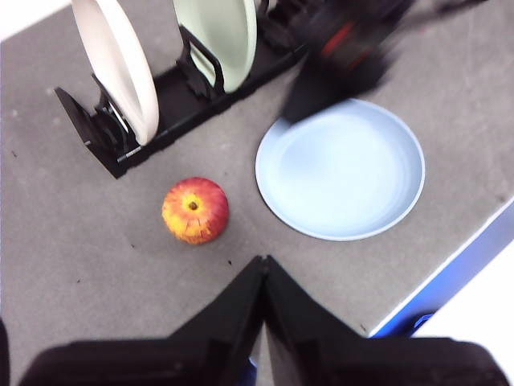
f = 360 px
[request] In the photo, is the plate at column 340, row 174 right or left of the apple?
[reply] right
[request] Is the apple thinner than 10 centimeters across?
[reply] yes
